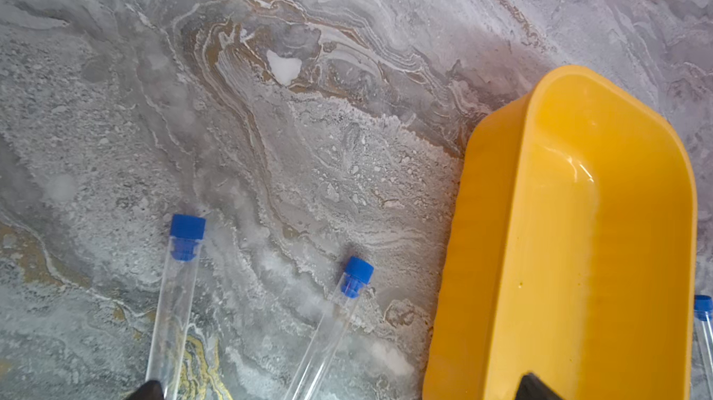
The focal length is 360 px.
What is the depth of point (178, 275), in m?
0.173
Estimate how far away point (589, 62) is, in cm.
32.1
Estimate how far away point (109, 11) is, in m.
0.180
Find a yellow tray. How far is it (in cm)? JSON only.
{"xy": [580, 265], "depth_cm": 28.6}
